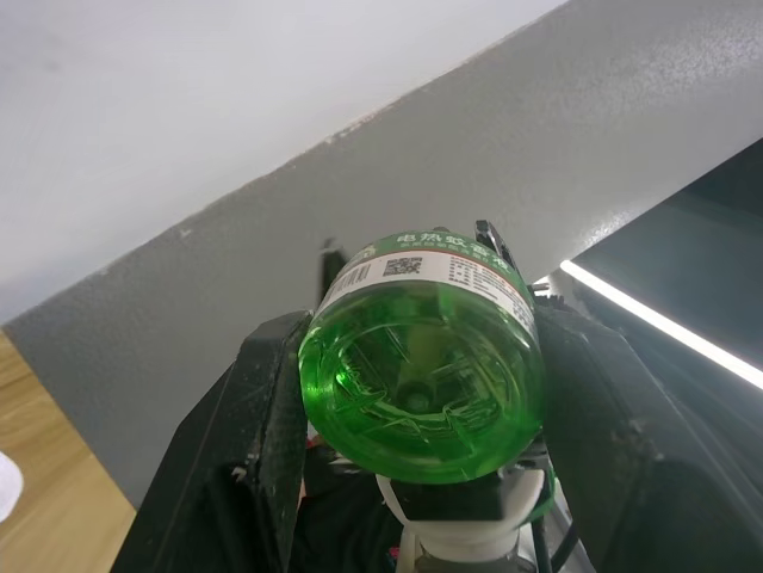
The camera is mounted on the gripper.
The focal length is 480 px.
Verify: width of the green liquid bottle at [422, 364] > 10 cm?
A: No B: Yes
A
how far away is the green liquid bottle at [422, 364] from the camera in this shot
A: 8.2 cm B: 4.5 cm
A
